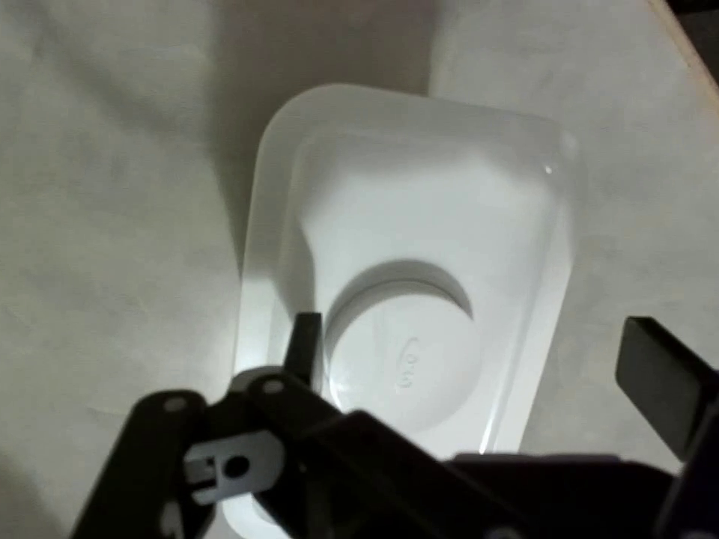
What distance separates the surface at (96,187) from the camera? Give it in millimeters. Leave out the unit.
302
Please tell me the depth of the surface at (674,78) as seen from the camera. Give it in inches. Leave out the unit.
13.2
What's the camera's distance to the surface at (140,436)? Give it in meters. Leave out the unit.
0.098
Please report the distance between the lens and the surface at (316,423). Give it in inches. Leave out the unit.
3.9
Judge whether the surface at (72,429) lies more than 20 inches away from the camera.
no
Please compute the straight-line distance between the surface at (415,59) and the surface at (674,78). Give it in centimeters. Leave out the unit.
16.7
